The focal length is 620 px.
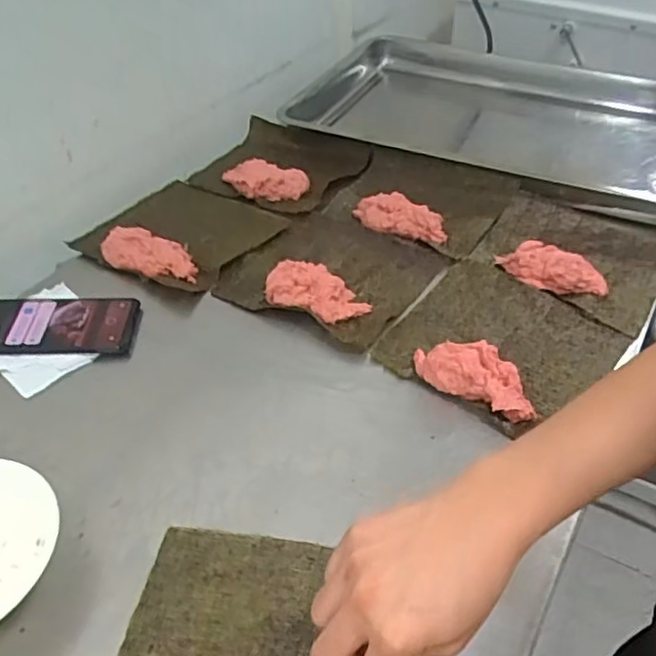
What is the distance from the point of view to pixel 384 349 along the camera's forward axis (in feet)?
2.018

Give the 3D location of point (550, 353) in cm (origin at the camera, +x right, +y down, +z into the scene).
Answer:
(21.9, 2.6, 60.1)

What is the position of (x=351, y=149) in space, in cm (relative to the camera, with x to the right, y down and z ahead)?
(3.3, -24.9, 87.0)

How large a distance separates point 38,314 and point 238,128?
1.555 ft

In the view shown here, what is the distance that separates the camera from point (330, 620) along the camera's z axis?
1.024ft

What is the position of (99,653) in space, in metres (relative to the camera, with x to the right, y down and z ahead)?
(-0.152, 0.216, 0.414)

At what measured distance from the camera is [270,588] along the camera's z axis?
0.441 metres

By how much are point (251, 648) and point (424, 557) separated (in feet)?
0.580

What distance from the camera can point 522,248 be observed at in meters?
0.683

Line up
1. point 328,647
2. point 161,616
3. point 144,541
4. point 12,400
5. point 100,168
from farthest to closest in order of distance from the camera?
point 100,168, point 12,400, point 144,541, point 161,616, point 328,647

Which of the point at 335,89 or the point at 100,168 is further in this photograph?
the point at 335,89

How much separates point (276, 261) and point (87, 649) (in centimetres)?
42.8

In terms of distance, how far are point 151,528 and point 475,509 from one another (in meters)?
0.281

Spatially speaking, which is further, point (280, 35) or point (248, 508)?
point (280, 35)

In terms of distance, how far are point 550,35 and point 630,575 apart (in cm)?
107.8

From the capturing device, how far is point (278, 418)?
561mm

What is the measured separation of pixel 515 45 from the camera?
1.252 metres

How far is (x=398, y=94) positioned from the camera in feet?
3.700

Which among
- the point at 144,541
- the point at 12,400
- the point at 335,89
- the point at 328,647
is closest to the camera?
the point at 328,647

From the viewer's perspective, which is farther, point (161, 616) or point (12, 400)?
point (12, 400)

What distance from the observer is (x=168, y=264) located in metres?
0.698

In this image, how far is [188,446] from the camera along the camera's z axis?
0.543m

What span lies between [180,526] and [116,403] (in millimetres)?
152
